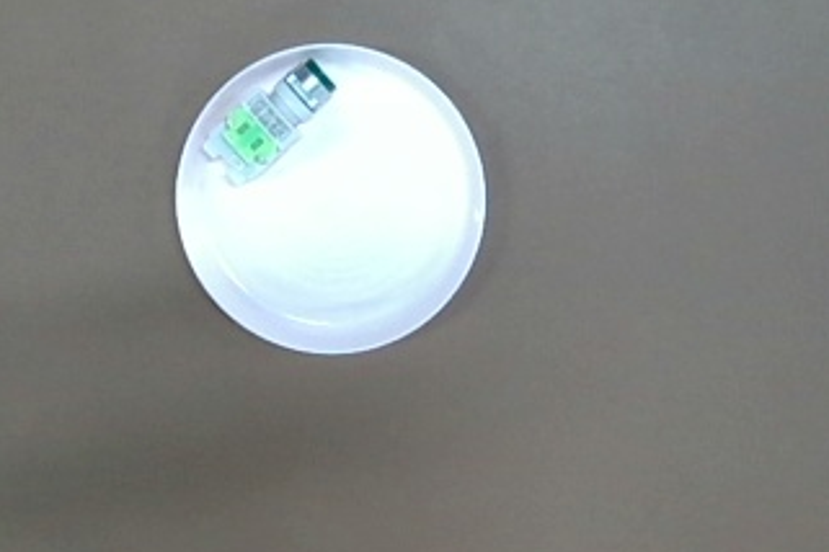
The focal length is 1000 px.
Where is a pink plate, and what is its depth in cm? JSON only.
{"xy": [370, 233], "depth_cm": 61.2}
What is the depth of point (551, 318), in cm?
62.1
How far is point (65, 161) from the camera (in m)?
0.614
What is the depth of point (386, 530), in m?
0.647
